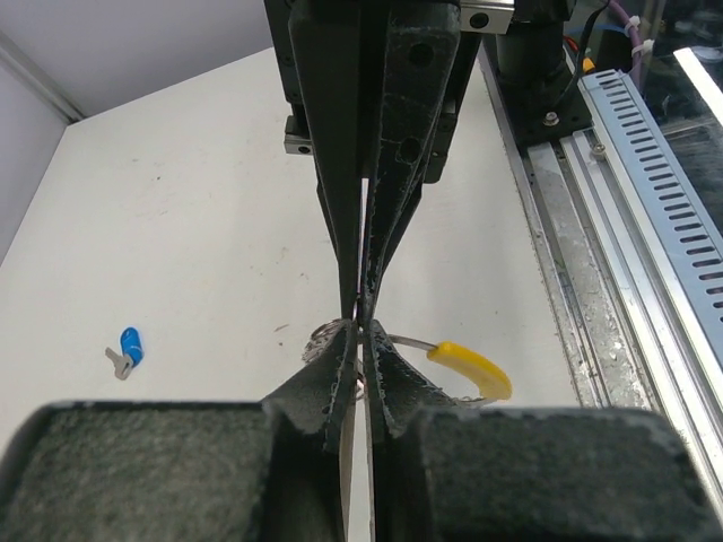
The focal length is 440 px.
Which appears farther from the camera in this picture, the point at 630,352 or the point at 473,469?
the point at 630,352

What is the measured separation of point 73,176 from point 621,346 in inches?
30.36

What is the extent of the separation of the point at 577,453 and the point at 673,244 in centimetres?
37.4

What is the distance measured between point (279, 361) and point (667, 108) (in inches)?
16.31

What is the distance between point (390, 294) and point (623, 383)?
0.188 meters

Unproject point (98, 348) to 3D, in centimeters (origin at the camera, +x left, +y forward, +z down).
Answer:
(28.9, 48.1, 8.0)

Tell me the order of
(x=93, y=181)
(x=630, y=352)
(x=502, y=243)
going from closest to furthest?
(x=630, y=352) → (x=502, y=243) → (x=93, y=181)

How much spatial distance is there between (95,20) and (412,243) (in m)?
0.666

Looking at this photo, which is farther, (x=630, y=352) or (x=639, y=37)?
(x=639, y=37)

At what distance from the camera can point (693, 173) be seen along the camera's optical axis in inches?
13.96

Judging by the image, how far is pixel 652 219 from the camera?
0.347 meters

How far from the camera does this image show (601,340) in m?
0.315

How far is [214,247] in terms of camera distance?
19.65 inches

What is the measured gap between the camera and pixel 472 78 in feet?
1.625

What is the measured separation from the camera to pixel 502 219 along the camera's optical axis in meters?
0.391

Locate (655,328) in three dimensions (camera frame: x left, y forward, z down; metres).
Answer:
(-0.206, 0.307, 0.037)

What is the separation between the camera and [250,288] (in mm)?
451

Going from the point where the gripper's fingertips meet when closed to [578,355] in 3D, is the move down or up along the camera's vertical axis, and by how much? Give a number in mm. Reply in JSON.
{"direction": "down", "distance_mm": 39}

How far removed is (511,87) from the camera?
0.453m

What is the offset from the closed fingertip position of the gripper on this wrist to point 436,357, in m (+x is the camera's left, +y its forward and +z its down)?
(-0.032, 0.045, 0.018)

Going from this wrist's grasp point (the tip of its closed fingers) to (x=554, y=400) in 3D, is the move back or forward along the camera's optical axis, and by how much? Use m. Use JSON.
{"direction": "forward", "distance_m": 0.156}

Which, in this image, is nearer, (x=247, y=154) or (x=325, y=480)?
(x=325, y=480)

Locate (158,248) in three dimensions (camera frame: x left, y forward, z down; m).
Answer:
(0.245, 0.531, -0.032)

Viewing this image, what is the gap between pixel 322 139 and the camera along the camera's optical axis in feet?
0.506

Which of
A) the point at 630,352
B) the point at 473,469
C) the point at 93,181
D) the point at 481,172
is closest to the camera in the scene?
the point at 473,469

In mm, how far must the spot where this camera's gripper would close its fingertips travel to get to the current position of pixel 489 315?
226

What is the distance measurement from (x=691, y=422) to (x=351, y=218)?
260 mm
